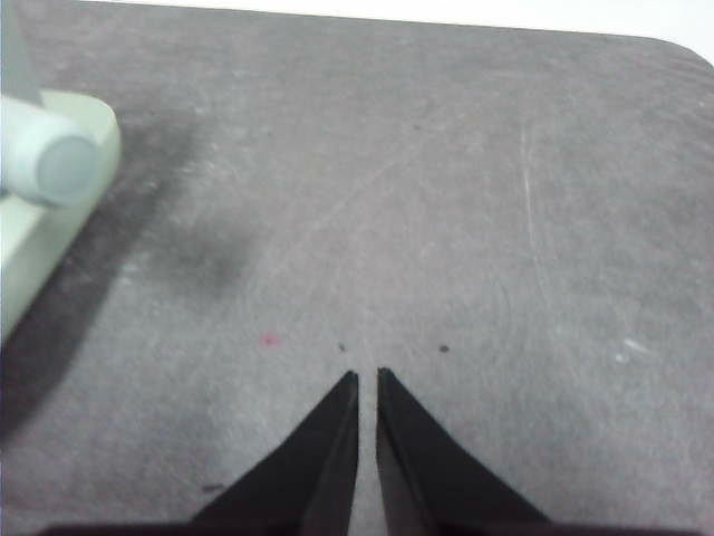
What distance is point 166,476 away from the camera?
20.1cm

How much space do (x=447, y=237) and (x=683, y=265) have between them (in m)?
0.15

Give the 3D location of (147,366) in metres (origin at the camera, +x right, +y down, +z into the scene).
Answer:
(-0.103, 0.047, 0.238)

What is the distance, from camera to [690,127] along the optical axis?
0.48 meters

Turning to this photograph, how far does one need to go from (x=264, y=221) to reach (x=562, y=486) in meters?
0.22

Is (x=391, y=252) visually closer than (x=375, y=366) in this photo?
No

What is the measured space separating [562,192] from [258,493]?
35.5cm

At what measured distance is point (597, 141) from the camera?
1.446 ft

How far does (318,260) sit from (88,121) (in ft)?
0.52

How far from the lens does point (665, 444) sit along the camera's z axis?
0.23m

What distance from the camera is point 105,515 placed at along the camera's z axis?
0.19 metres

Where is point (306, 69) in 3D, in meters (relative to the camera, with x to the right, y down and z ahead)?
(-0.060, -0.198, 0.509)

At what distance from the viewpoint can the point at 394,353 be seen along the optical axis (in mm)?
255

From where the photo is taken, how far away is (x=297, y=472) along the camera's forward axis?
0.254 ft

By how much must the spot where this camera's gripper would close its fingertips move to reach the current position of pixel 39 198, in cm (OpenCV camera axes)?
(-10.7, -5.2, 4.2)

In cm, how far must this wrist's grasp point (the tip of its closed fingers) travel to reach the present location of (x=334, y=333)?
13.9

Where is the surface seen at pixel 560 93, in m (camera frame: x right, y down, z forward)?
(0.197, -0.176, 0.512)

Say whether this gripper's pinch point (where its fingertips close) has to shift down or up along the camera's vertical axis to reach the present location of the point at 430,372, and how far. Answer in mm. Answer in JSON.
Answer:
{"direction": "down", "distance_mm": 23}

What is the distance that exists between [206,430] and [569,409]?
16.5 cm

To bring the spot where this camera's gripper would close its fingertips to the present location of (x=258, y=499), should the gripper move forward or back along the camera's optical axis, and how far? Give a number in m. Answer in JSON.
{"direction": "back", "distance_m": 0.052}

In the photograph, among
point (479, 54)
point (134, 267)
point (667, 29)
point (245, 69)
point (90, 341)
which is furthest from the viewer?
point (667, 29)

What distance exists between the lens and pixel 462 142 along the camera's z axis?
0.42 meters

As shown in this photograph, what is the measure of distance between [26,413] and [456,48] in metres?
0.55

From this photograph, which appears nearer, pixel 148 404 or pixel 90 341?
pixel 148 404

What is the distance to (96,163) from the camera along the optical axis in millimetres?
180

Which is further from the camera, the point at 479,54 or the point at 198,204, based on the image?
the point at 479,54

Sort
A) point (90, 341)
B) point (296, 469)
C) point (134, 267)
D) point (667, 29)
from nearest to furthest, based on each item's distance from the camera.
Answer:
point (296, 469) < point (90, 341) < point (134, 267) < point (667, 29)
